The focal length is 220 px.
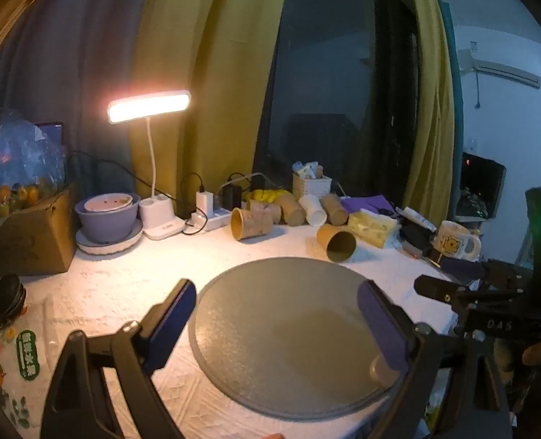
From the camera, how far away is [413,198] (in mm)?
1043

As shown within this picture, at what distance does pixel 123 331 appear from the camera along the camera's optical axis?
66 mm

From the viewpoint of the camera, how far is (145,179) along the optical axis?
1.550 feet

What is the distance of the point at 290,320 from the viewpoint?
27.8 cm

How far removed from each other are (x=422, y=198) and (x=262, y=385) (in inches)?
47.81

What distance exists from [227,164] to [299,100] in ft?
1.261

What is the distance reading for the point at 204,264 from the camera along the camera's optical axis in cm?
39.5

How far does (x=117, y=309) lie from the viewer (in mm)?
244

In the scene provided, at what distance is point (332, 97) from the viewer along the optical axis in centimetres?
82.9

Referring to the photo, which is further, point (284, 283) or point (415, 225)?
point (415, 225)

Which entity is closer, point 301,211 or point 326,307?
point 326,307

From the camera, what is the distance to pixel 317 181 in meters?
0.649

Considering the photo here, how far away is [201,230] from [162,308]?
458 millimetres

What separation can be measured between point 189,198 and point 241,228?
197mm

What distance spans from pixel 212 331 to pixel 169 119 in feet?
1.458

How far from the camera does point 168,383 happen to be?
0.165m

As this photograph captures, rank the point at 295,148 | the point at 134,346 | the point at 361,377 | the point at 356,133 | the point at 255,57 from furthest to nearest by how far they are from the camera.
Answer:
the point at 356,133
the point at 295,148
the point at 255,57
the point at 361,377
the point at 134,346

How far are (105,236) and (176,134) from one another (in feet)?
0.925

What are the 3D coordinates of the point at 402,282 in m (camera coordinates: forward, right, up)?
(0.367, 0.261, -0.123)

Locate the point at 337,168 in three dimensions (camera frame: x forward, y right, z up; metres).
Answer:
(1.009, 0.324, 0.248)

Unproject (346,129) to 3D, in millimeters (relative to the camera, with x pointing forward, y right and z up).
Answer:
(961, 367, 441)

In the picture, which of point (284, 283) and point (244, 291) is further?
point (284, 283)

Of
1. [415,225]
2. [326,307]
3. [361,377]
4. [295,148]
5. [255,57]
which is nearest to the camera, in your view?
[361,377]
